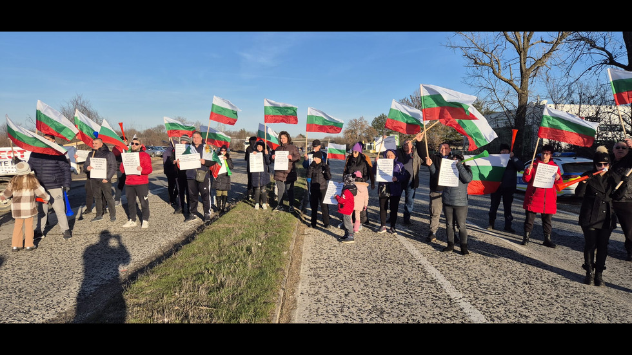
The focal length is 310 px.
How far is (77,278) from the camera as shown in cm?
445

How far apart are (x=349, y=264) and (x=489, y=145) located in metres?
38.3

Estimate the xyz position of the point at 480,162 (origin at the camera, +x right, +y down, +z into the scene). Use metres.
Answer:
(3.60, -0.32, 6.84)

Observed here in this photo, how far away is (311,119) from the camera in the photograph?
9312 millimetres

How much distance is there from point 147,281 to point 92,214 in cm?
576

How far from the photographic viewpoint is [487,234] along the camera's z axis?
688 centimetres

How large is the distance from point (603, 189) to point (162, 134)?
255 feet

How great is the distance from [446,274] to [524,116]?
1929cm

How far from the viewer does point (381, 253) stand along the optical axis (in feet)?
18.4

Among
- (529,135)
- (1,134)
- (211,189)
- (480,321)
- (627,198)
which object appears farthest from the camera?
(1,134)

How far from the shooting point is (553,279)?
4.54m

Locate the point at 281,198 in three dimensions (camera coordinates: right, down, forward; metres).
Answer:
(-0.96, 0.57, 8.69)

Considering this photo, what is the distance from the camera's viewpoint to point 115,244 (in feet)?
19.6

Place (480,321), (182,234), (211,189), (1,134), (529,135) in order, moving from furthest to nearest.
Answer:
(1,134) → (529,135) → (211,189) → (182,234) → (480,321)

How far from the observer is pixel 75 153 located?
10273 mm

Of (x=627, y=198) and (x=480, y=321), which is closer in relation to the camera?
(x=480, y=321)

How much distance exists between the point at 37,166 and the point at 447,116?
27.0 feet

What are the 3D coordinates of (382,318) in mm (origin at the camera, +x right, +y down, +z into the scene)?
(734, 1553, 3445)

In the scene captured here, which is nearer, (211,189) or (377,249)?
(377,249)

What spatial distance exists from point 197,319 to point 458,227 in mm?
4561

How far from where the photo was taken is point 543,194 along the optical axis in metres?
6.15

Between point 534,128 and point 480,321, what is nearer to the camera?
point 480,321

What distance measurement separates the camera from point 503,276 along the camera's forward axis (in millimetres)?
4660
